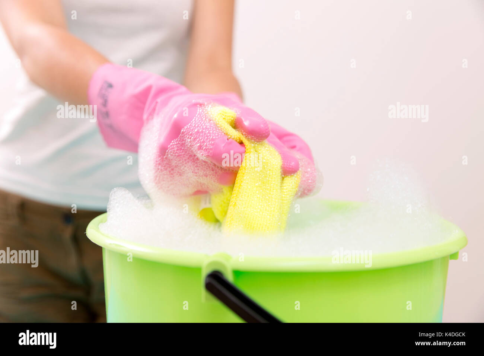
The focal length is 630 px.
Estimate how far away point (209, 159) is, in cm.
55.1
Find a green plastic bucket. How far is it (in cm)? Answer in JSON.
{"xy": [275, 282], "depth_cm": 48.3}
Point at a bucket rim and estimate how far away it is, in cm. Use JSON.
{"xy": [275, 262], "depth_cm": 46.9}
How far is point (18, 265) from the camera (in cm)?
81.0
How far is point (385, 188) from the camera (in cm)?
63.9
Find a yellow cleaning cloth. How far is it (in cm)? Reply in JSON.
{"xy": [253, 185], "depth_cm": 55.3}
